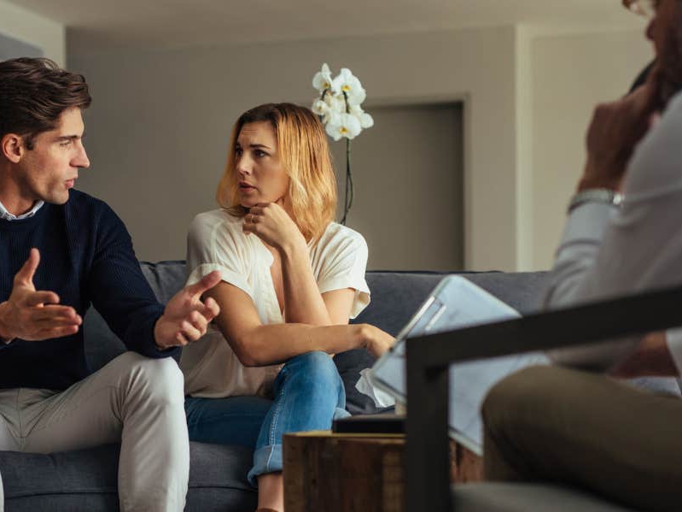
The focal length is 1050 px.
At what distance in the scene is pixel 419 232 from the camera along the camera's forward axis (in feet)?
24.6

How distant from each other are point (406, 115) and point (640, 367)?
20.2 ft

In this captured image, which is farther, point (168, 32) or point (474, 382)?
point (168, 32)

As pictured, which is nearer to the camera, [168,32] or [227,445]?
[227,445]

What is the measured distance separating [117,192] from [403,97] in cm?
225

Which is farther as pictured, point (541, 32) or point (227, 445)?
point (541, 32)

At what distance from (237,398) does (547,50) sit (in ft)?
18.4

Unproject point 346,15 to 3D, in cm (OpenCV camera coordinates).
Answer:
(4, -159, 698)

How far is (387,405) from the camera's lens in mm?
2495

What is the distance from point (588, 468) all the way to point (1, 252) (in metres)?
1.53

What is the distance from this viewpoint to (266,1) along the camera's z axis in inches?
258

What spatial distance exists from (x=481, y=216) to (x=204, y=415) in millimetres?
5080

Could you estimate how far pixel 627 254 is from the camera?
98cm

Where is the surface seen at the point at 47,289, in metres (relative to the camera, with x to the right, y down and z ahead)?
(-0.65, 0.07, 2.29)

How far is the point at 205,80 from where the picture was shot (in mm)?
7688

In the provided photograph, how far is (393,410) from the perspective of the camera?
259 cm

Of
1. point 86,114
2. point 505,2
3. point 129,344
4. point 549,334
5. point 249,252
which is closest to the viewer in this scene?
point 549,334

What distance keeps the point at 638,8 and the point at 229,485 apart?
135 centimetres

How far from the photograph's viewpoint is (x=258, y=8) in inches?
265

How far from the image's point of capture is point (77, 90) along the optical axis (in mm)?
2315

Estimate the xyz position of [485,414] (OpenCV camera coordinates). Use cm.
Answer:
(16, 17, 117)

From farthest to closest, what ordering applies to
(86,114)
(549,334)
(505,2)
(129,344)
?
(86,114) > (505,2) > (129,344) > (549,334)

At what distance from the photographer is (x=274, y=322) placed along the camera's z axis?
256cm
